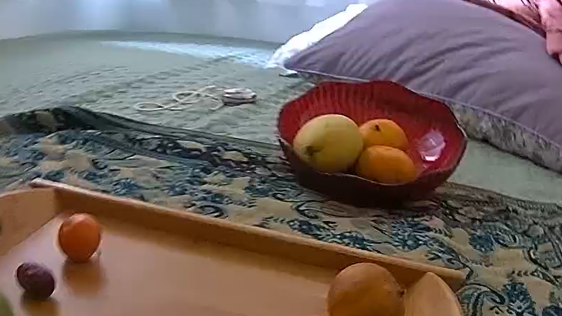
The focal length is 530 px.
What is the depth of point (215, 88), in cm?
98.7
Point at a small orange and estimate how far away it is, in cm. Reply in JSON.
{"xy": [79, 234], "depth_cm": 35.8}
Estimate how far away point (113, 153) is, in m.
0.59
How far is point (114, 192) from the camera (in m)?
0.49
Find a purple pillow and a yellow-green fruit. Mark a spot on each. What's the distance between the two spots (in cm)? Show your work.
Purple pillow: at (457, 52), depth ≈ 90.6 cm
Yellow-green fruit: at (327, 141), depth ≈ 55.2 cm
Difference across the image ≈ 35.7 cm
Depth difference = 90.6 − 55.2 = 35.4 cm
Distance = √(difference across the image² + depth difference²) = √(35.7² + 35.4²) = 50.3 cm
